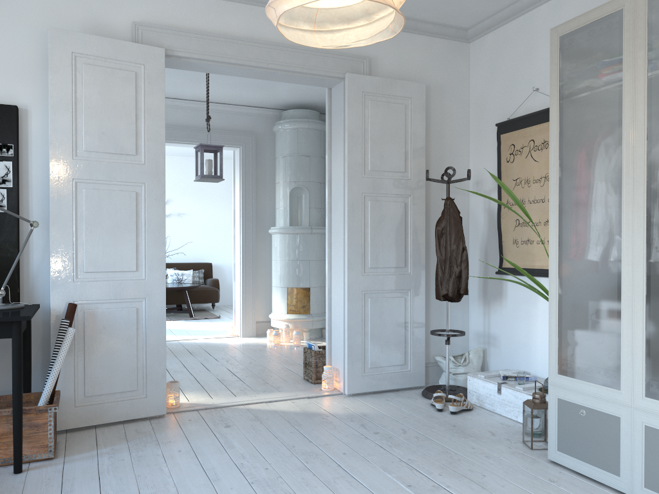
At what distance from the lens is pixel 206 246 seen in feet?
35.4

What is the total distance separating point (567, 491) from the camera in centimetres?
252

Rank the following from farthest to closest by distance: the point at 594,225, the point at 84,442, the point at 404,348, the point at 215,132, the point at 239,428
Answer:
the point at 215,132
the point at 594,225
the point at 404,348
the point at 239,428
the point at 84,442

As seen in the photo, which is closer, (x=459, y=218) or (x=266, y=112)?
(x=459, y=218)

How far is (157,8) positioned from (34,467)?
2.79 metres

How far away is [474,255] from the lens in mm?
4592

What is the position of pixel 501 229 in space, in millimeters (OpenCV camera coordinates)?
(1281, -210, 4247)

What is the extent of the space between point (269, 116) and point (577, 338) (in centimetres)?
435

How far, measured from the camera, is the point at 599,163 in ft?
16.5

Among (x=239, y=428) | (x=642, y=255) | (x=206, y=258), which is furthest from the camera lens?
(x=206, y=258)

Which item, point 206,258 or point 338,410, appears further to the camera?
point 206,258

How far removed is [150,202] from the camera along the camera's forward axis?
11.7 feet

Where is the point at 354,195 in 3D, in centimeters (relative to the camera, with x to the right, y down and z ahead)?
(18, -45, 414)

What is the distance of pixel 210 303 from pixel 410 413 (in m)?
6.70

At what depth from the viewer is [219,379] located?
4722 mm

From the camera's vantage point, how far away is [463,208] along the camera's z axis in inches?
182

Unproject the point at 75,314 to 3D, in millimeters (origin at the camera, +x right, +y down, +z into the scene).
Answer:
(-1491, 333, 3352)

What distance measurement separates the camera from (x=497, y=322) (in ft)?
14.3

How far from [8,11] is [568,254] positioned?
4687 millimetres

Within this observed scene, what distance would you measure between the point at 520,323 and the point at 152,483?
2.71 meters

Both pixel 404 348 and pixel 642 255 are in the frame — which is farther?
pixel 404 348

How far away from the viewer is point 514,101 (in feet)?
13.7

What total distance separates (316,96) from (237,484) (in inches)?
189
